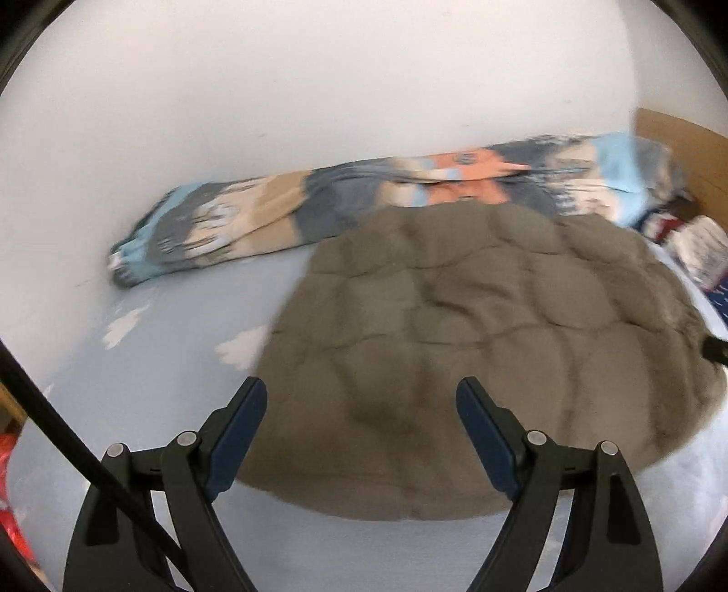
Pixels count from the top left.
[request] For this image, is the folded olive-brown quilted jacket near x=477, y=341 less than 4 inches away from the camera?
[reply] no
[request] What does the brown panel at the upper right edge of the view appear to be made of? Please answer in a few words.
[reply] It appears to be wood.
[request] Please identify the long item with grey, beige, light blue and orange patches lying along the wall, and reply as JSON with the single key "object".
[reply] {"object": "patterned blanket"}
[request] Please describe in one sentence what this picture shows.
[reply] A two-fingered gripper is positioned over a bed with a pale blue sheet, on which lies a puffy olive-brown quilted item, with a multicoloured patterned blanket gathered along the wall behind it.
[request] Which is closer to where the photo was taken from, the light blue cloud-print bed sheet near x=159, y=364 or the rolled patterned blanket near x=364, y=205?
[reply] the light blue cloud-print bed sheet
